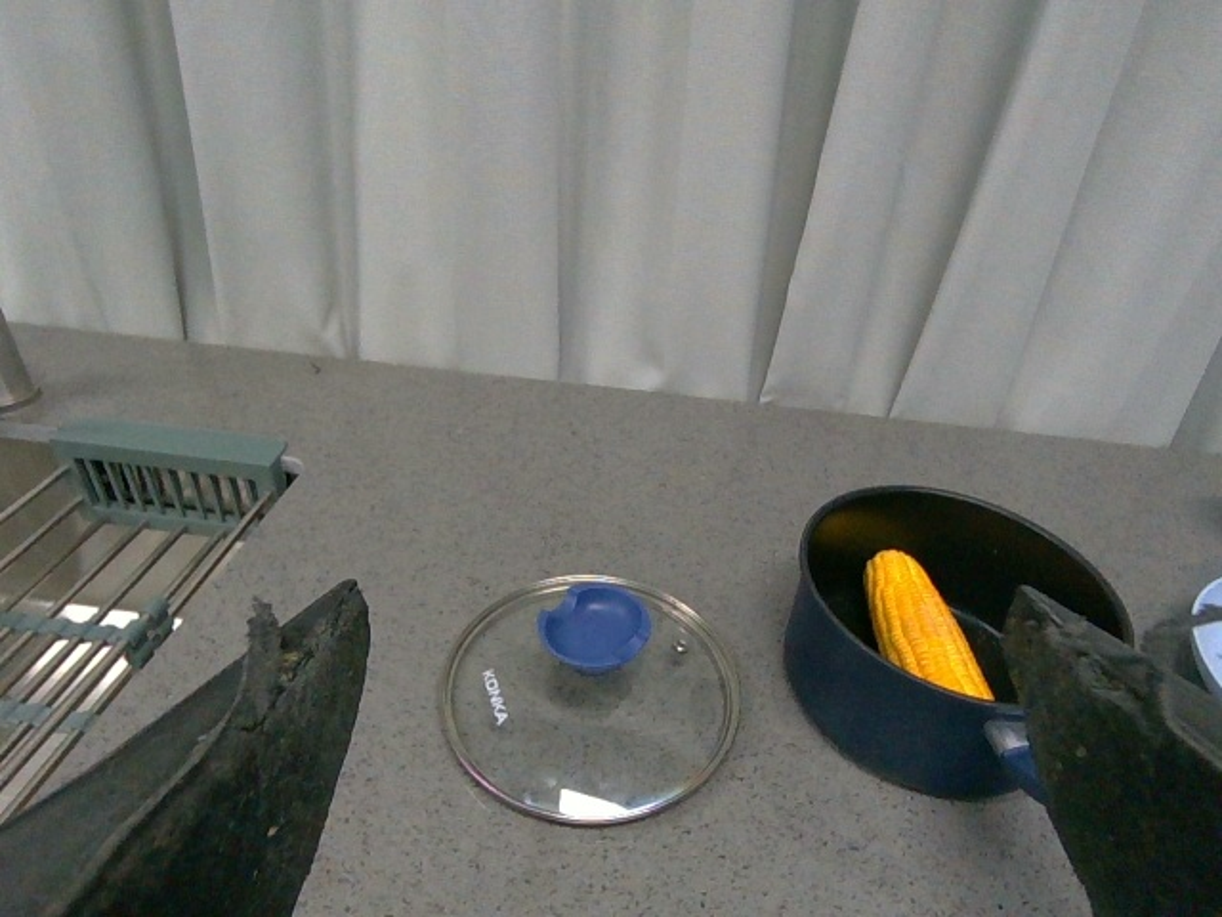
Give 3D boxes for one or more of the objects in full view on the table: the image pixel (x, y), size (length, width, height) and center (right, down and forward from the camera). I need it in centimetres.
1. glass pot lid: [589, 700]; [16.6, 16.5, 5.4]; [-1.0, 11.0, 42.5] cm

